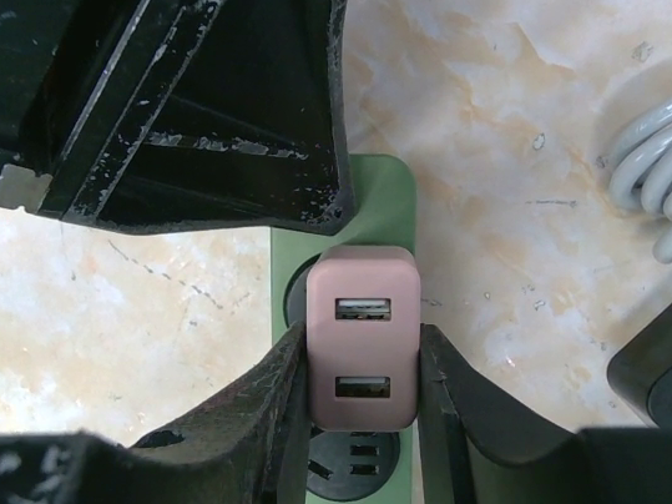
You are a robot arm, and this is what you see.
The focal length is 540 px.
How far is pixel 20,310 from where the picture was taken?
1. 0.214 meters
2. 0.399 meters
1.
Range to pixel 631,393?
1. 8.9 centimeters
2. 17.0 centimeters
2.
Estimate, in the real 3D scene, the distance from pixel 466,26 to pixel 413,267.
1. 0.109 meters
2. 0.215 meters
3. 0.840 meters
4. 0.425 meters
1.
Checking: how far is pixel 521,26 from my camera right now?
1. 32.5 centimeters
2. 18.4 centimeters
2.
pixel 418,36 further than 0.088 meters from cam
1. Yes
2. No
1.
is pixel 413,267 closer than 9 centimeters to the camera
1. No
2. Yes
1.
